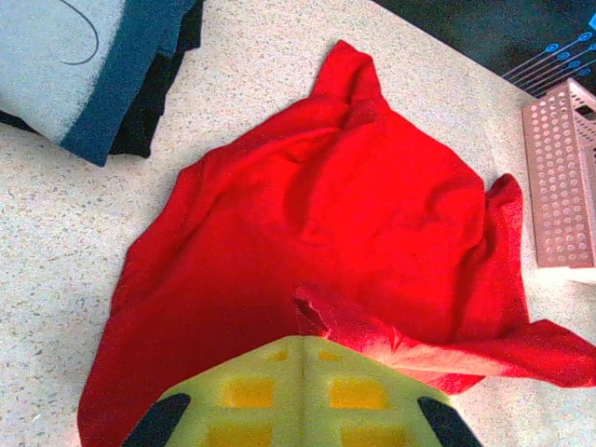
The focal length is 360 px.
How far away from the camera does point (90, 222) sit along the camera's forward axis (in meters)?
0.276

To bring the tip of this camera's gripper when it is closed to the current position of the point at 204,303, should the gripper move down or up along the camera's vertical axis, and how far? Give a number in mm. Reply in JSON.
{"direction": "down", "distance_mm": 30}

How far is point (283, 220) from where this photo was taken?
0.343 metres

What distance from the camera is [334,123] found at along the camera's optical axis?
15.87 inches

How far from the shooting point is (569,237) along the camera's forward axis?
0.551 meters

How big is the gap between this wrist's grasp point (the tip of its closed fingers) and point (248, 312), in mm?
223

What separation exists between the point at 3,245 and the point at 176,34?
18.7 centimetres

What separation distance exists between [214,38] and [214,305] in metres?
0.264

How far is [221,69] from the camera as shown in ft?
1.187

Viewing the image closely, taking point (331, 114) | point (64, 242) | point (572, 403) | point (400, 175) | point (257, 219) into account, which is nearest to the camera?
point (64, 242)

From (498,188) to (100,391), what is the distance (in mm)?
559

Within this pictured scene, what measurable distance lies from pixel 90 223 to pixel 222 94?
0.173 m

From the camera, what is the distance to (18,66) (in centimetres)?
20.7

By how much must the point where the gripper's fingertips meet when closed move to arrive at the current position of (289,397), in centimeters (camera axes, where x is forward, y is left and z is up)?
(-3.0, 0.3, 0.4)

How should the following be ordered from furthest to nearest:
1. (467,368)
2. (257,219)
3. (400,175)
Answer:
(400,175) → (467,368) → (257,219)

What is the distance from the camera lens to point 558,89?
618 mm

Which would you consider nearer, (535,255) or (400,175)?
(400,175)

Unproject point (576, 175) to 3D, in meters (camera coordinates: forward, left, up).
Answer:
(0.561, -0.436, 0.074)

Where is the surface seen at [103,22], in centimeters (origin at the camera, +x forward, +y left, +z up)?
(22.1, 12.0, 12.4)

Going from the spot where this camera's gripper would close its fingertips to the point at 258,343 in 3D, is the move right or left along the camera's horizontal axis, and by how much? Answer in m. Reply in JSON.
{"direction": "left", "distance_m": 0.034}

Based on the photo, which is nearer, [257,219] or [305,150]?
[257,219]

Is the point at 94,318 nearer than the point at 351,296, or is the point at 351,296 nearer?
the point at 94,318

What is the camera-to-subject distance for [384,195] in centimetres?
42.8

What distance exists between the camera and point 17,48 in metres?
0.204

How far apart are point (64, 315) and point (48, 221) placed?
6.9cm

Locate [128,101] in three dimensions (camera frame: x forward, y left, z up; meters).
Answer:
(0.242, 0.114, 0.082)

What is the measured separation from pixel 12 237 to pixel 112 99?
0.394ft
